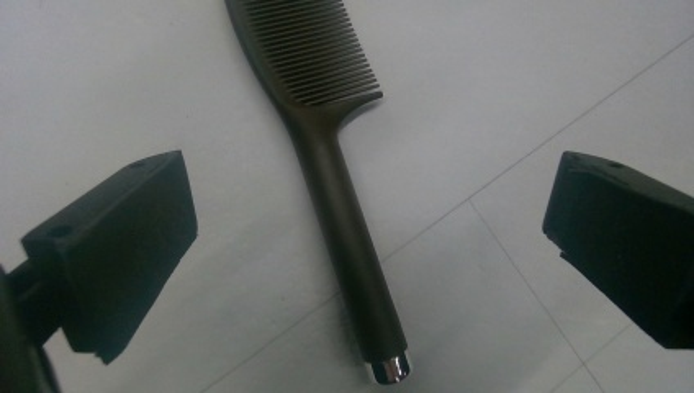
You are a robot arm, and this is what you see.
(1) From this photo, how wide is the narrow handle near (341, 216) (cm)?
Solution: 1.8 centimeters.
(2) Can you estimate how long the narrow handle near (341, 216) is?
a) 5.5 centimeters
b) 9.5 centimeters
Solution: b
